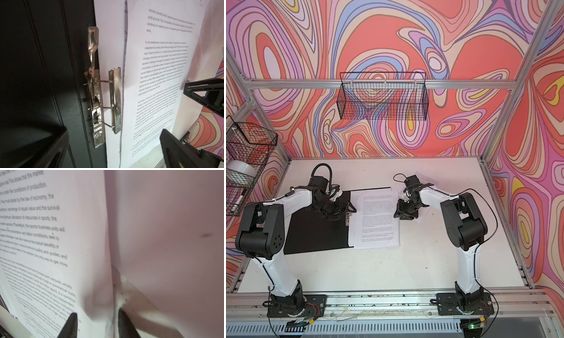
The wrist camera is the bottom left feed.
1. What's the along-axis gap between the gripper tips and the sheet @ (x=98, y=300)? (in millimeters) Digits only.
7
